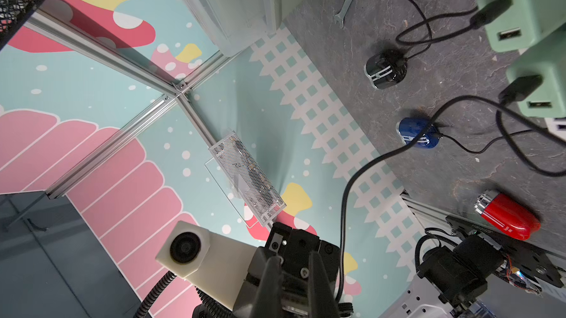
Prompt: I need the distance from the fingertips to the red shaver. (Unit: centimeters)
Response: 38.1 cm

